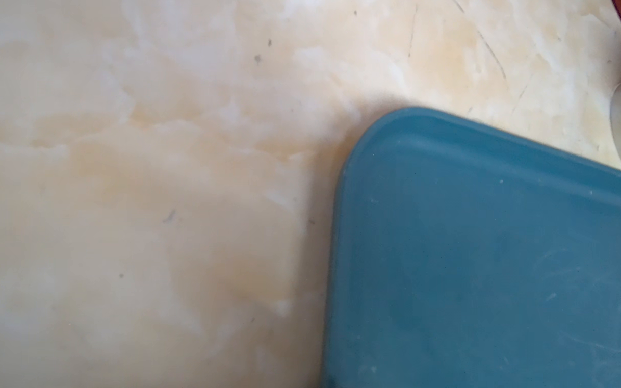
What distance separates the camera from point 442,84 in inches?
5.60

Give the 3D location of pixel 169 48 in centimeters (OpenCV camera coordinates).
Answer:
(-4.1, -4.0, 10.5)

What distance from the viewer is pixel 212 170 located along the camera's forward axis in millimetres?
101

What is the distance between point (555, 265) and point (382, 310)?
0.272ft

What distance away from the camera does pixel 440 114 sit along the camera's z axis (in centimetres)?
13.1

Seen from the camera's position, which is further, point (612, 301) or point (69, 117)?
point (612, 301)

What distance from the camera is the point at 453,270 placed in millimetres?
120

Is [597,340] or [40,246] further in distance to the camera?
[597,340]

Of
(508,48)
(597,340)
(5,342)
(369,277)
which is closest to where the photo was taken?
(5,342)

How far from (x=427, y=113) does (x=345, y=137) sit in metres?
0.03

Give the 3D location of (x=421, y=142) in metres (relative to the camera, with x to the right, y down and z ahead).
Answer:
(0.042, -0.018, 0.130)

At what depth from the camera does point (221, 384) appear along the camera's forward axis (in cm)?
8.8

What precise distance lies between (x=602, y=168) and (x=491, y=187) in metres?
0.06

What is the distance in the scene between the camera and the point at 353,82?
0.13m

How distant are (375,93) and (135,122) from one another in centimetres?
8.0

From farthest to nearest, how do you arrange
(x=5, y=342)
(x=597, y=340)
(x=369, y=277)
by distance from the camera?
(x=597, y=340) > (x=369, y=277) > (x=5, y=342)

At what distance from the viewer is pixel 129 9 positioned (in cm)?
10.4

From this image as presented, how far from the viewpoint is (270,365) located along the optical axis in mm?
93

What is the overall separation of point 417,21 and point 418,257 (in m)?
0.09

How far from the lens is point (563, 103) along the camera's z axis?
0.17 metres

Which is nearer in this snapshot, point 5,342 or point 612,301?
point 5,342

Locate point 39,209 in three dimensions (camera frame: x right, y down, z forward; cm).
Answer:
(-6.5, 0.4, 8.4)

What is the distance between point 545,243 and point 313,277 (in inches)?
4.00
